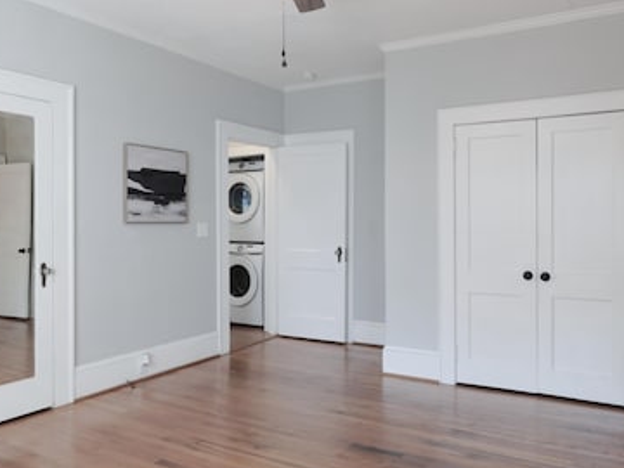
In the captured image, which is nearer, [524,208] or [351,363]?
[524,208]

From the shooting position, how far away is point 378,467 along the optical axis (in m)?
2.72

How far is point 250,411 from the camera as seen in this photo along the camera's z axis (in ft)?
11.7

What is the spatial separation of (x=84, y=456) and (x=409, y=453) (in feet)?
5.80

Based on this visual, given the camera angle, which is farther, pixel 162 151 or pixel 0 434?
pixel 162 151

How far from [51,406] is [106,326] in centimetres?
62

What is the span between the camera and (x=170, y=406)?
3735 millimetres

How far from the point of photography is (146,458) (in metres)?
2.94

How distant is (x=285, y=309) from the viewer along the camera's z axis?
5.82 meters

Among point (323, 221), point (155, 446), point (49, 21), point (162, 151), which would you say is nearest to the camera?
point (155, 446)

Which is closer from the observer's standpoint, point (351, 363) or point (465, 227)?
point (465, 227)

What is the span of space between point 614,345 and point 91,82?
4.15 meters

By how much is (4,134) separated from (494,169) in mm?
3341

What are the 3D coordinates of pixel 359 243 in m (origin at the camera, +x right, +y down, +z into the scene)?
(0.52, 0.09, 5.39)

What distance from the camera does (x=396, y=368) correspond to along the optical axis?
4.29 meters

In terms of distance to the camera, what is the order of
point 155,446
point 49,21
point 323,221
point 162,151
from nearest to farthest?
point 155,446 < point 49,21 < point 162,151 < point 323,221

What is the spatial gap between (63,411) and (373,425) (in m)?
2.08

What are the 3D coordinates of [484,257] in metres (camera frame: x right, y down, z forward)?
(1.32, 0.18, 3.86)

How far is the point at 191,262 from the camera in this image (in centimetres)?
474

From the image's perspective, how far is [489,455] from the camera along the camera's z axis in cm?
280

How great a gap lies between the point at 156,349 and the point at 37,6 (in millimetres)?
2651

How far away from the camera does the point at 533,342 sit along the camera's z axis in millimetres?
3693

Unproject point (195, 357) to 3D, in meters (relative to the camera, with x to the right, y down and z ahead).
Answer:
(-1.00, 1.09, 4.76)
